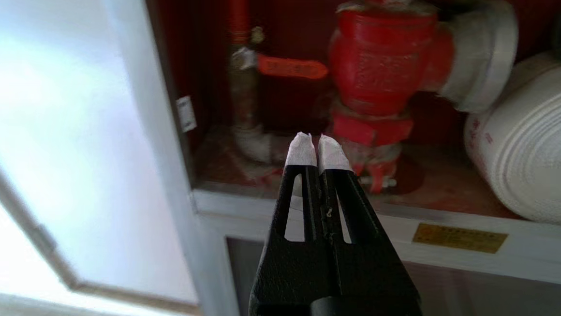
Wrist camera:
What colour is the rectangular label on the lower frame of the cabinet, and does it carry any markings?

Yellow with dark markings

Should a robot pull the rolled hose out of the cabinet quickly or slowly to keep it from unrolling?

Slowly

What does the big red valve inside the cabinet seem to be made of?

It seems to be made of painted metal.

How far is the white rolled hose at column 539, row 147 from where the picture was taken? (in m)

0.299 m

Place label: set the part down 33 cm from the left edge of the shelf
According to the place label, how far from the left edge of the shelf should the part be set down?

The part should be set down 33 cm from the left edge of the shelf.

